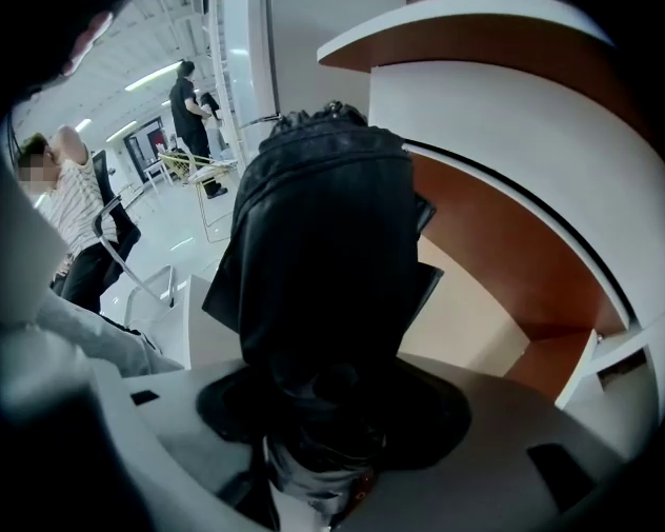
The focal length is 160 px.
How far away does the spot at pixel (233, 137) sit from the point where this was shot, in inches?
Roughly 24.0 inches
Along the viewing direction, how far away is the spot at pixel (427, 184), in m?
Roughly 0.151 metres
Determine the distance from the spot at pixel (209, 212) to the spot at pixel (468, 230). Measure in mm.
Roughly 1917 millimetres
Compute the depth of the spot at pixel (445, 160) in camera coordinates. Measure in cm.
Roughly 10.8 centimetres
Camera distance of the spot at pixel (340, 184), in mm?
Roughly 55 millimetres
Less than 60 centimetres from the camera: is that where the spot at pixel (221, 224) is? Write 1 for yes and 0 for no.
0
